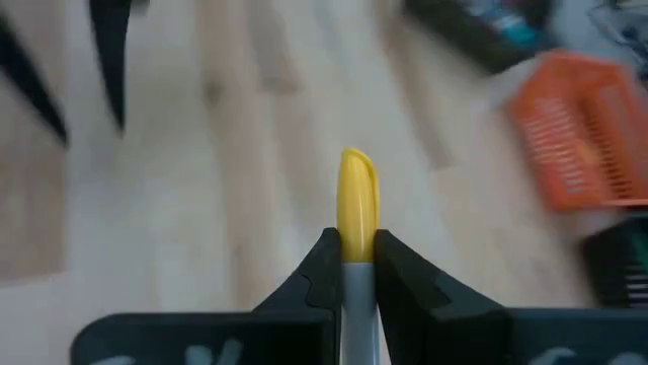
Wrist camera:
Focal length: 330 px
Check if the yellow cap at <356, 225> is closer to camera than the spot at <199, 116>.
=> Yep.
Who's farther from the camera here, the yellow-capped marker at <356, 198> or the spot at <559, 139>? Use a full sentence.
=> Given the yellow-capped marker at <356, 198> and the spot at <559, 139>, the farther one from the lens is the spot at <559, 139>.
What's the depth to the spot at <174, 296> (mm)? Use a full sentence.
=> The spot at <174, 296> is at a depth of 192 mm.
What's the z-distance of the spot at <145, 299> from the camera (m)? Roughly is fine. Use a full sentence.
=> The spot at <145, 299> lies at roughly 0.19 m from the camera.
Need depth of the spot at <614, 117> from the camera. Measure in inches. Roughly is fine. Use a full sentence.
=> Relative to the camera, the spot at <614, 117> sits at a depth of 14 in.
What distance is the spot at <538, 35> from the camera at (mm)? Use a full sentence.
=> Relative to the camera, the spot at <538, 35> sits at a depth of 332 mm.
